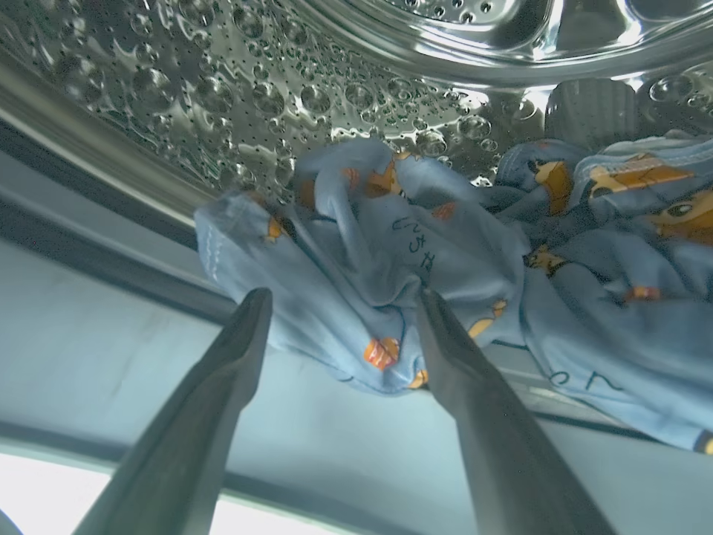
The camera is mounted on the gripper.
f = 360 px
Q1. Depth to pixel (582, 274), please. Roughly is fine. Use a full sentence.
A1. Measured from the camera, pixel (582, 274) is 12 cm away.

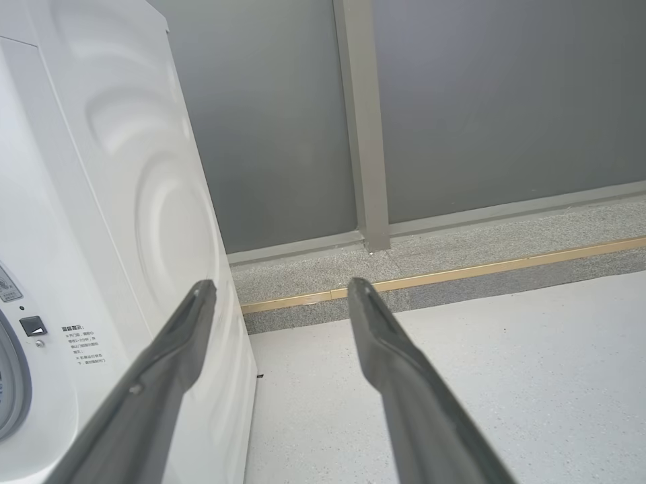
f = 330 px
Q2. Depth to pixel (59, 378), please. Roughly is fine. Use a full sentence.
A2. Measured from the camera, pixel (59, 378) is 34 cm away.

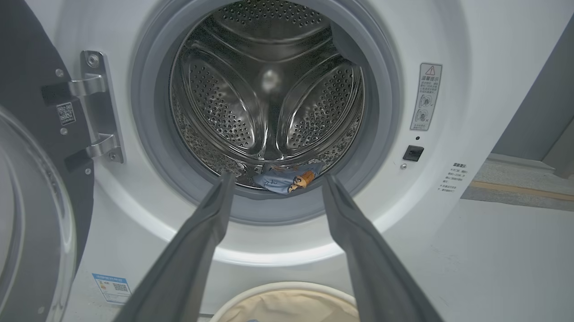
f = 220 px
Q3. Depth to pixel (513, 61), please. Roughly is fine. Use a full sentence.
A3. Measured from the camera, pixel (513, 61) is 25 cm away.

